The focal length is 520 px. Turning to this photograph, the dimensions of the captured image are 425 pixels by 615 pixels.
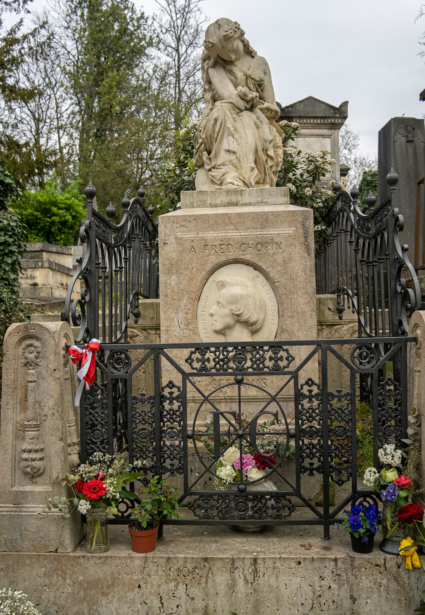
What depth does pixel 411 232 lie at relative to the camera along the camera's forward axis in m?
9.43

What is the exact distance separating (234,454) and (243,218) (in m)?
1.79

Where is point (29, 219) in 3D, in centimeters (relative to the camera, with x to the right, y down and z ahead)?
(-615, -296, 1761)

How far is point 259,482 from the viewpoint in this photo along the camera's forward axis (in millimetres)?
3248

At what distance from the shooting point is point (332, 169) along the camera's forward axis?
11203 mm

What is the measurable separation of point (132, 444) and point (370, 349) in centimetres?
154

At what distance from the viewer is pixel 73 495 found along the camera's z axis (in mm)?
2986

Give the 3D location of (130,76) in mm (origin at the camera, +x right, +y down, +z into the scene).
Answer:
(-3562, -10025, 22641)

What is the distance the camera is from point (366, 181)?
50.8ft

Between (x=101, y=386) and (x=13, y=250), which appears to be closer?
(x=101, y=386)

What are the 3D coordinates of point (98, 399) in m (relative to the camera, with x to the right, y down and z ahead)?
(-0.70, 0.56, 3.19)

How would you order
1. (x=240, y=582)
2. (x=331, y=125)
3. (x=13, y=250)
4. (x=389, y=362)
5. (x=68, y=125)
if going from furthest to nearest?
1. (x=68, y=125)
2. (x=331, y=125)
3. (x=13, y=250)
4. (x=389, y=362)
5. (x=240, y=582)

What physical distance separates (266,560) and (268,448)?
68 cm

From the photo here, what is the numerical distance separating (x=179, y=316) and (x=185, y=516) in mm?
1444

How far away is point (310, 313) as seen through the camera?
4000 millimetres

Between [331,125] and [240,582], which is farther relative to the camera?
[331,125]

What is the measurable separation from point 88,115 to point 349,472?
2233 cm

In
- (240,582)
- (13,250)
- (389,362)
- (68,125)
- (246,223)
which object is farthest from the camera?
(68,125)

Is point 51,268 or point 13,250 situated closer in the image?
point 13,250

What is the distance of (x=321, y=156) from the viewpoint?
7.64 m

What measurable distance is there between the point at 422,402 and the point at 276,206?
2.00m

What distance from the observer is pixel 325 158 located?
800 centimetres

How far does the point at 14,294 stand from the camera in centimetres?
720
